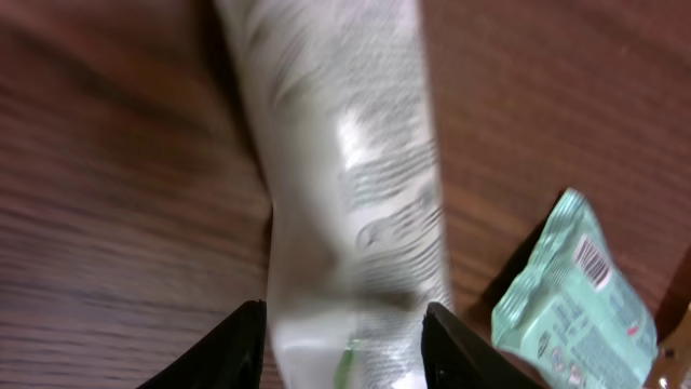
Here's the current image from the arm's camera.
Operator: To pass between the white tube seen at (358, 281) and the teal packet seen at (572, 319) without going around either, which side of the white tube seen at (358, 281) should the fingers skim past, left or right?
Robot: right
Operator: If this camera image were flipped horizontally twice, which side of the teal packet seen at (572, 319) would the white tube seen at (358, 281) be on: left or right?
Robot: left
